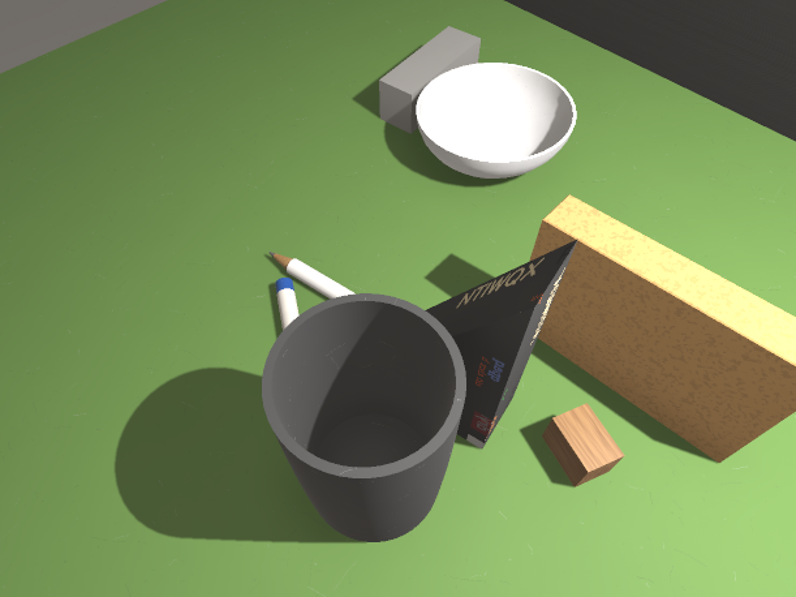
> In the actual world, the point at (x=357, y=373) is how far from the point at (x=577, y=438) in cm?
Roughly 14.7 cm.
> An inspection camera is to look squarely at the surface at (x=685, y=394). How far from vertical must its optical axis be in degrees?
Roughly 90°.
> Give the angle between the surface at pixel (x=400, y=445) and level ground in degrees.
Roughly 0°.
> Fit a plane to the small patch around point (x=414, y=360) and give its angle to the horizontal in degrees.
Roughly 90°.
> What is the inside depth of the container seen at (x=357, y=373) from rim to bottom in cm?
Roughly 14.1 cm.
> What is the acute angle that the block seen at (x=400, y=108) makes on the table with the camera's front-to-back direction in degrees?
Roughly 38°.
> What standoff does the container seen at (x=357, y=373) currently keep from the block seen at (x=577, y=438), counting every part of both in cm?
Roughly 7.4 cm.
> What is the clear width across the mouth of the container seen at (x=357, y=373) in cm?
Roughly 8.8 cm.
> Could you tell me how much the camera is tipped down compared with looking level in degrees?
Roughly 55°.
